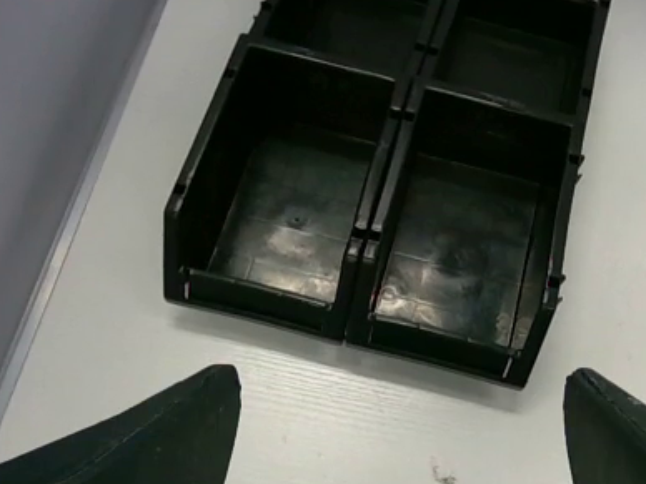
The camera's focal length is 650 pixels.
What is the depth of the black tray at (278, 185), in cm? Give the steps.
True size ≈ 17.3 cm
Opposite edges: (243, 314), (310, 58)
Apparent size = sqrt((310 - 243)^2 + (314 - 58)^2) = 265 px
Depth = focal length * true size / apparent size = 650 * 17.3 / 265 = 42.4 cm
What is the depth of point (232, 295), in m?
0.41
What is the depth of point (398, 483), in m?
0.42
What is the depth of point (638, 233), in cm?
50.2
